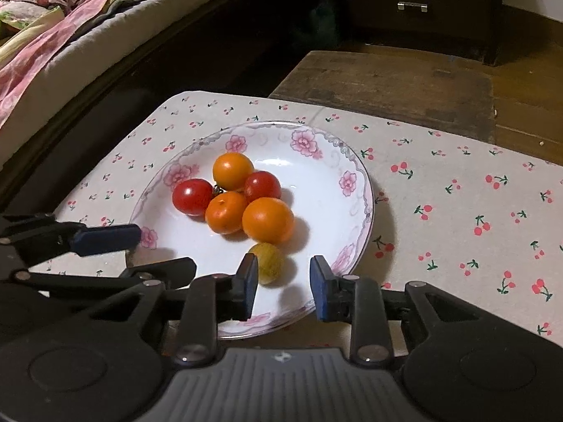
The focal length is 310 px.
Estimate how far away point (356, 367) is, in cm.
5.5
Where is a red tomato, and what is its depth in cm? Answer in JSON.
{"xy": [262, 184], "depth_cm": 22.6}
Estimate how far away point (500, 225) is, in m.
0.18
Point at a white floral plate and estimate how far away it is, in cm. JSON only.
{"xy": [326, 184], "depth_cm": 23.5}
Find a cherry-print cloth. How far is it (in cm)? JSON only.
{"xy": [507, 230], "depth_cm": 17.9}
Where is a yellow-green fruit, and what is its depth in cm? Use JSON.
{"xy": [271, 258], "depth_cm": 18.8}
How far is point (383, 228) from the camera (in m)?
0.21
